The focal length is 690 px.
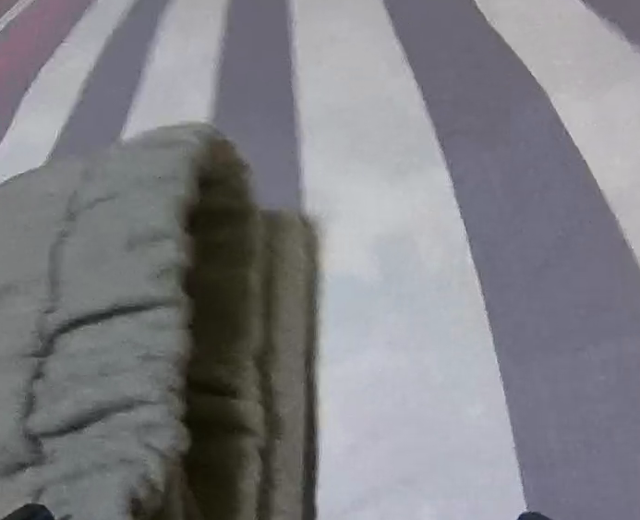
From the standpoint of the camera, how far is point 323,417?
17.5 centimetres

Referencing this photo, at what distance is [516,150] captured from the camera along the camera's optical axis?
0.758 ft

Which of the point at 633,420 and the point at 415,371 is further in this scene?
the point at 415,371

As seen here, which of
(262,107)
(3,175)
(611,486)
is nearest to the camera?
(611,486)

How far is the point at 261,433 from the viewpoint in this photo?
0.16 m

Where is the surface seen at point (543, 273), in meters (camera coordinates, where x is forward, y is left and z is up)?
(0.187, -0.062, -0.003)

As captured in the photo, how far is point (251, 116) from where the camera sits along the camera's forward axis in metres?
0.31

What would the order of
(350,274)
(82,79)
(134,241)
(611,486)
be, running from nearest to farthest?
(611,486) → (134,241) → (350,274) → (82,79)

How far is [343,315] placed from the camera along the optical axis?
199 millimetres

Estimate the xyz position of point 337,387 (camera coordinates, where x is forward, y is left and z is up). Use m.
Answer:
(0.181, -0.005, -0.034)

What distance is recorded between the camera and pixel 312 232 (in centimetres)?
23.2

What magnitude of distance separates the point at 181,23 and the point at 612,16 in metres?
0.28

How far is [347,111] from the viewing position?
284mm

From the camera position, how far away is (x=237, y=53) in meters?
0.37

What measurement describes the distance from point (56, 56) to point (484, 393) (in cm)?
46.7

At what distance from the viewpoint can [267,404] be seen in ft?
0.56

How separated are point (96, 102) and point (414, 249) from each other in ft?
0.85

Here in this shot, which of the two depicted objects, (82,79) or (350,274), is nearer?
(350,274)

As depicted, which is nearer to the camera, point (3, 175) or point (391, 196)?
point (391, 196)

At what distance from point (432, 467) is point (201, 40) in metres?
0.33

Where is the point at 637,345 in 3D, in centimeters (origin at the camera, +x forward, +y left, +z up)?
(16.0, -8.0, -1.9)

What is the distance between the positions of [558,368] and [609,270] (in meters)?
0.04
